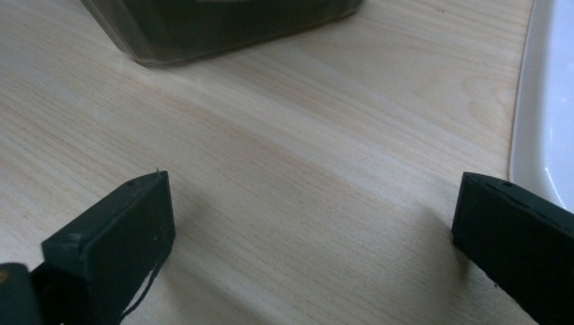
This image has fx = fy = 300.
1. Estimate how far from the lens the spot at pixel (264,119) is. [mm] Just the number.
119
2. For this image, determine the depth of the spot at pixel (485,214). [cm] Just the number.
7.4
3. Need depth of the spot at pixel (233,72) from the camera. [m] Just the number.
0.130
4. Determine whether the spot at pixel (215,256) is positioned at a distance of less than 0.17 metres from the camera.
yes
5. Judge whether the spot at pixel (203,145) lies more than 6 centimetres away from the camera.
yes
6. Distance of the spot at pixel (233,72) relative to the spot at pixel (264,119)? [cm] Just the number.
2.9
